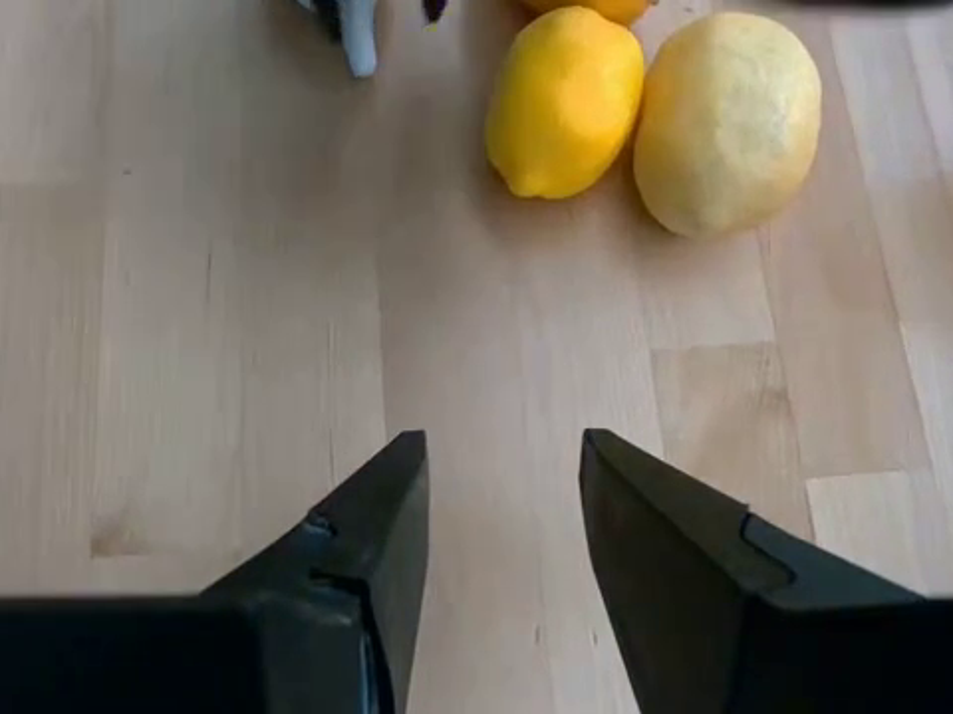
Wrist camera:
Operator: The larger pale yellow fruit seen at (729, 125) — how far ahead of the fingertips along the approach axis in metres? Tell me briefly.
Robot: Approximately 0.109 m.
Operator: Is the larger pale yellow fruit seen at (729, 125) located at the right of the gripper, in this picture?
Robot: yes
Operator: Which direction, up or down in its own view, must the hand go to point right at the larger pale yellow fruit seen at (729, 125)? Tell me briefly.
Robot: Up, in the image.
